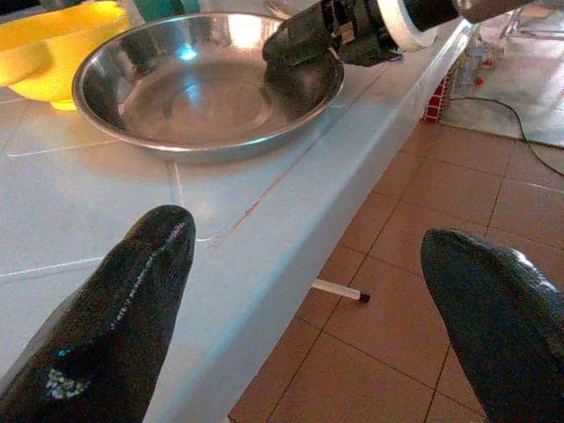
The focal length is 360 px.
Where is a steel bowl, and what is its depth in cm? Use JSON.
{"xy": [182, 87], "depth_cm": 28.6}
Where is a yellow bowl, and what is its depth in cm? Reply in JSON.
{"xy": [44, 48], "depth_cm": 23.7}
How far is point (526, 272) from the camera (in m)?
0.071
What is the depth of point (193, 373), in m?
0.117
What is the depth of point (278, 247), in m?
0.158
